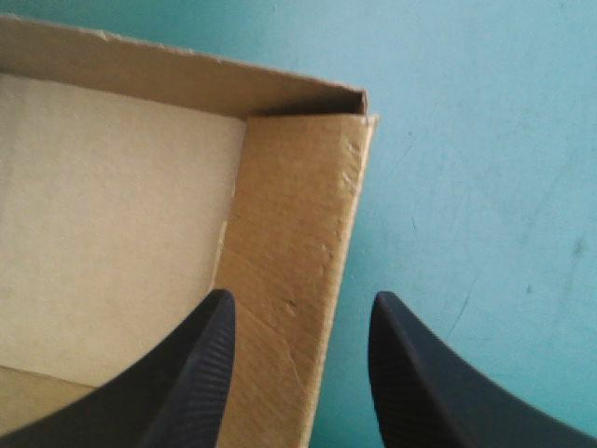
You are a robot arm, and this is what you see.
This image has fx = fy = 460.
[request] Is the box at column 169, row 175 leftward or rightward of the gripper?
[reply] left
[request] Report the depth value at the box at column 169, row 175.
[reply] 0.273 metres
